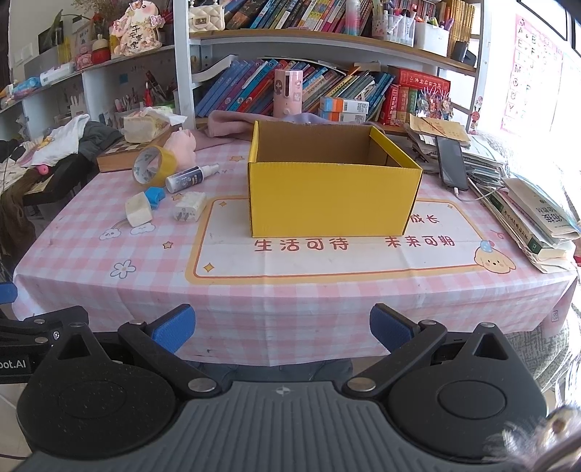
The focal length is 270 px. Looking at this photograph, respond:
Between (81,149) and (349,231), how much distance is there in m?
0.783

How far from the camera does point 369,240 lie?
0.392 metres

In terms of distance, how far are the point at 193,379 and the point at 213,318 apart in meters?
0.289

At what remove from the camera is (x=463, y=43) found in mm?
527

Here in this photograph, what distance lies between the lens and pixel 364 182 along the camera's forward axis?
0.338m

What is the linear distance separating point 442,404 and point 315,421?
29 mm

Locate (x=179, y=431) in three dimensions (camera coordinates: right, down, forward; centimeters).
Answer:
(-2.0, 3.6, 4.0)

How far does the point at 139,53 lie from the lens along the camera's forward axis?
565 mm

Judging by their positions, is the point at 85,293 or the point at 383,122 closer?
the point at 85,293

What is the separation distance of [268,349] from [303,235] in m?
0.176

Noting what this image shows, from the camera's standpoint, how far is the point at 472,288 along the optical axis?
0.319 meters

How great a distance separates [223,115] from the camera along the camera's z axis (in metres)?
0.671

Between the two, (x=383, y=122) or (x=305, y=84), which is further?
(x=383, y=122)

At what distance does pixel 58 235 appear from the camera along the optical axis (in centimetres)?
38.3

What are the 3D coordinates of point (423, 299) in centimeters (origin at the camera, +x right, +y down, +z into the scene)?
(18.9, 7.6, 32.0)

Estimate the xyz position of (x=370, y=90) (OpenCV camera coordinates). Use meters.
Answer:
(0.286, -0.487, 0.739)

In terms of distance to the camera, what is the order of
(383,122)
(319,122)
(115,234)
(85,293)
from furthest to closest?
(383,122) > (319,122) > (115,234) > (85,293)

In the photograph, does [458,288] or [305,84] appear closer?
[458,288]

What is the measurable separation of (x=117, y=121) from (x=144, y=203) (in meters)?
0.695

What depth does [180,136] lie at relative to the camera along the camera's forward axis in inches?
20.03

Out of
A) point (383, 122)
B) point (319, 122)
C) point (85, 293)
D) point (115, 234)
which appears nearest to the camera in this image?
point (85, 293)

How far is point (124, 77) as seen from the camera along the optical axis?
0.830 m

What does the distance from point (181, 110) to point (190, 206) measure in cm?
46.5
